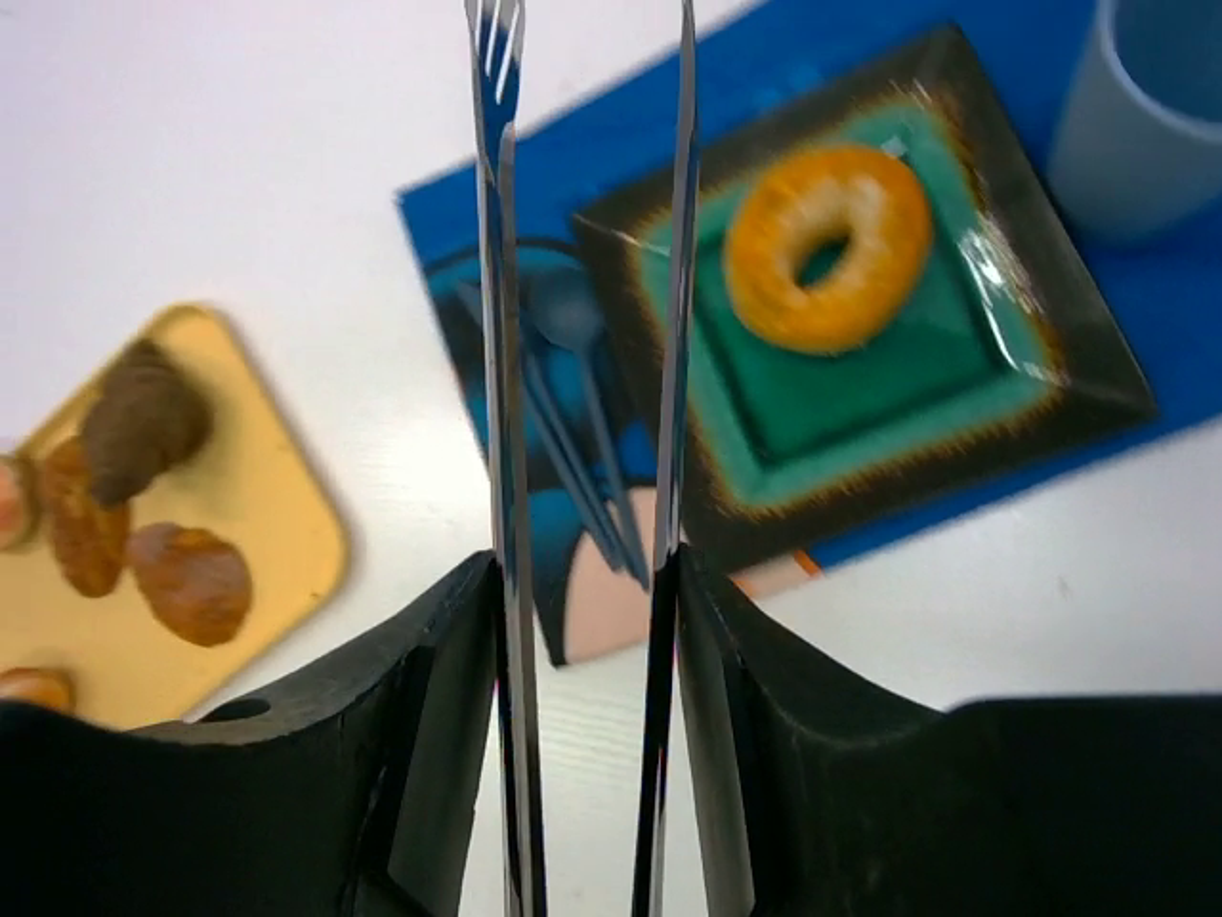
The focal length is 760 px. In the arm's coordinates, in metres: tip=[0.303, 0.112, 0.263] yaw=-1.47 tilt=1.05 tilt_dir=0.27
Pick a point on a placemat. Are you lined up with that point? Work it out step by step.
Placemat: pixel (1146, 289)
Going straight down, the gripper lands at: (741, 571)
Error right in the picture ≈ 0.184 m
Error up in the picture ≈ 0.119 m
Picture right, in the arm's axes = (cos(yaw), sin(yaw)) = (cos(-1.47), sin(-1.47)) = (0.101, -0.995)
Picture up, in the arm's axes = (-sin(yaw), cos(yaw)) = (0.995, 0.101)
Move = error right * picture right + error up * picture up = 0.184 * (0.101, -0.995) + 0.119 * (0.995, 0.101) = (0.137, -0.171) m
Target = tip + move = (0.303, 0.112) + (0.137, -0.171) = (0.440, -0.059) m
Distance to move = sqrt(0.137^2 + (-0.171)^2) = 0.219 m
Lined up (within 0.02 m)? 0.219 >= 0.02, so no
